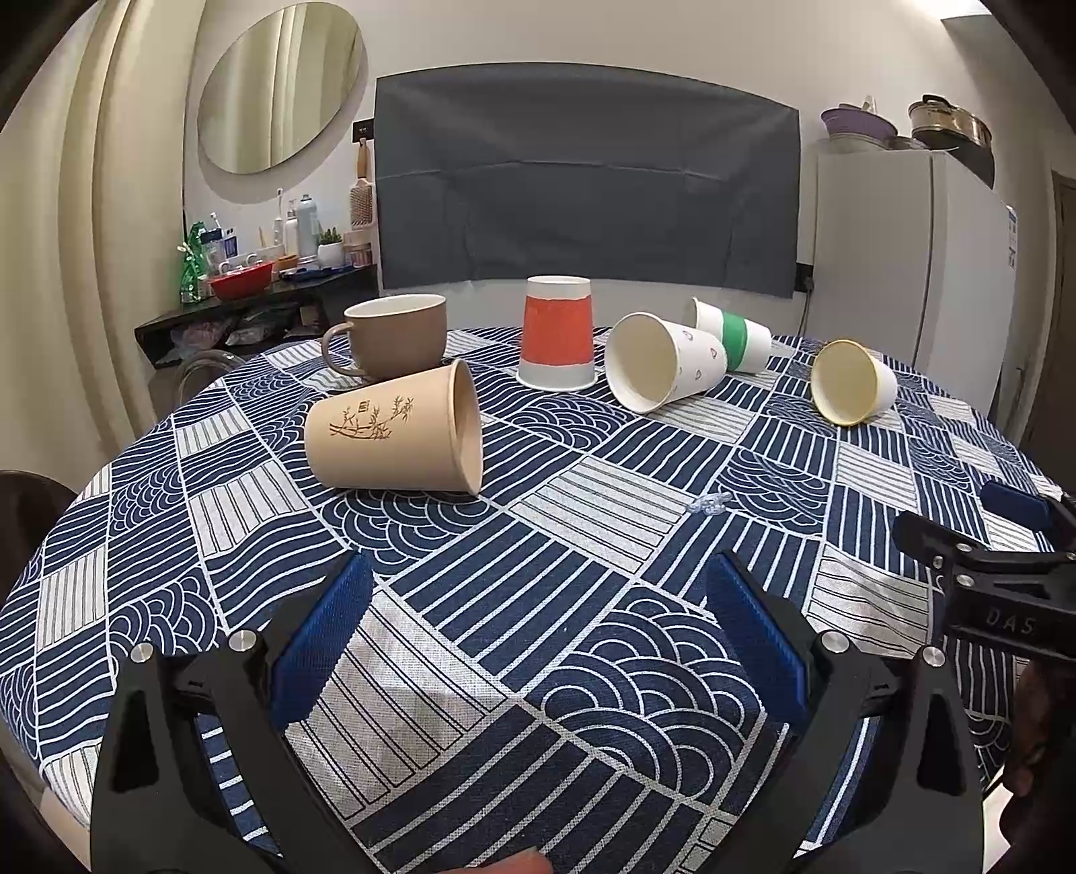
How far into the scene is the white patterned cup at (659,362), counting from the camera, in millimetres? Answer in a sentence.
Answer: In camera coordinates, the white patterned cup at (659,362) has a depth of 302 mm.
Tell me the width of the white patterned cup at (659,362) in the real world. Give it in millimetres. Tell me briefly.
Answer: The white patterned cup at (659,362) measures 67 mm across.
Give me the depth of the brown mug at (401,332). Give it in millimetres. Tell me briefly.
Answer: The depth at the brown mug at (401,332) is 339 mm.
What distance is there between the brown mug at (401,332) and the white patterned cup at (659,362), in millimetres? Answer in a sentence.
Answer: From the brown mug at (401,332) to the white patterned cup at (659,362) it is 216 mm.
